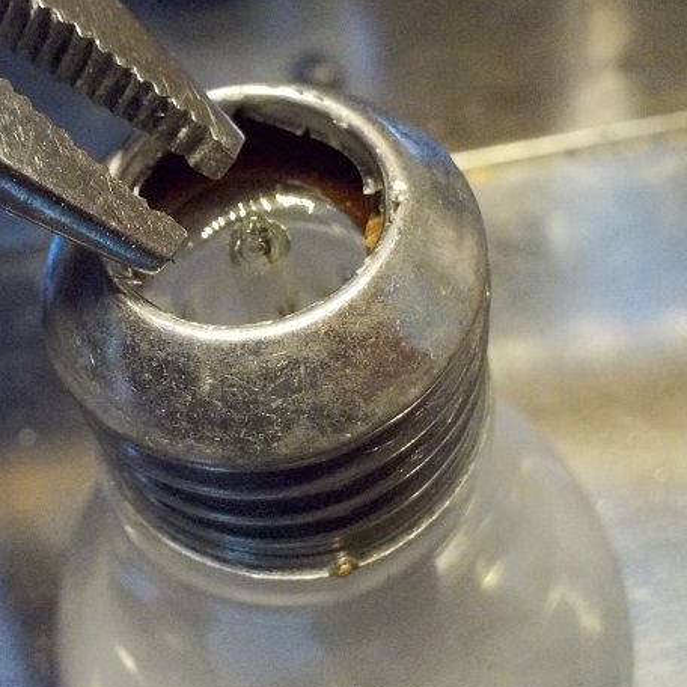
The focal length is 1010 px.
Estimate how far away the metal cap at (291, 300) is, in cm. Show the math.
Edge pixels: (270, 85), (273, 573)
Real size ~ 3.0 cm
Size in the image = sqrt((273 - 270)**2 + (573 - 85)**2) = 488 px
Depth = focal length * real size / size in the image = 1010 * 3.0 / 488 = 6.2 cm
